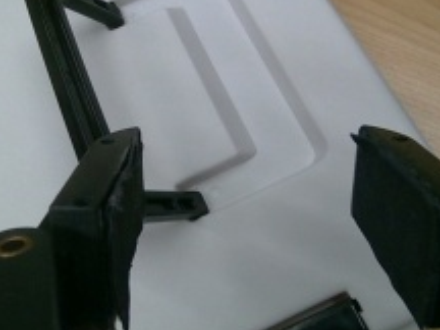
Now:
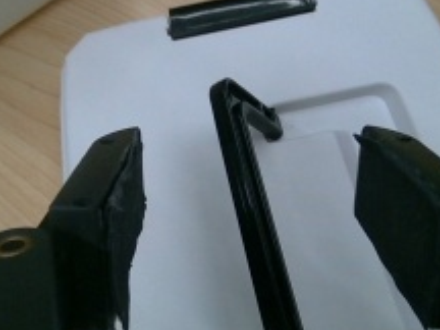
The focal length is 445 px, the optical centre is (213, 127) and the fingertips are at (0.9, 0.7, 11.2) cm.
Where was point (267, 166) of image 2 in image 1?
[108, 52]
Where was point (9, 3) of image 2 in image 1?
out of view
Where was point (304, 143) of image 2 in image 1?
[141, 25]
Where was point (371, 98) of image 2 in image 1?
out of view
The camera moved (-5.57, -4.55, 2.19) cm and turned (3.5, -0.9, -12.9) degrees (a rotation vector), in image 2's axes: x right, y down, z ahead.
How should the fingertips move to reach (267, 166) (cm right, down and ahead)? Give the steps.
In image 1: (108, 52)
Lens distortion: small
With the camera's turn undone = (108, 52) rotated by (-3.5, 0.9, 12.9) degrees = (132, 59)
Shift in x = 132 - 267 = -135 px
Pixels from centre = 132 - 213 = -81 px
Depth = (focal length * move right - pixels from centre * move ahead) / shift = (445 * (-5.57) - (-81) * 2.19) / (-135) = (-2478.65 - (-177.39)) / (-135) = -2301.26 / (-135) = 17.0 cm
Right of the camera = (x - centre x) * depth / focal length = (267 - 213) * 17.0 / 445 = 2.1 cm
Down from the camera = (y - centre y) * depth / focal length = (166 - 127) * 17.0 / 445 = 1.5 cm
From the fingertips = (right, down, depth) - fingertips = (2.1, 1.5, 17.0) - (0.9, 0.7, 11.2) = (1.2, 0.8, 5.8) cm
Between the fingers? no
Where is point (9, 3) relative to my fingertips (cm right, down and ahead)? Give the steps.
In image 1: out of view, so can't triangulate
Depth by eye: about 22.6 cm
Right of the camera: about -10.5 cm
Down from the camera: about -6.4 cm
From the fingertips = (right, down, depth) - fingertips = (-10.5, -6.4, 22.6) - (0.9, 0.7, 11.2) = (-11.4, -7.1, 11.4) cm
Between the fingers? no
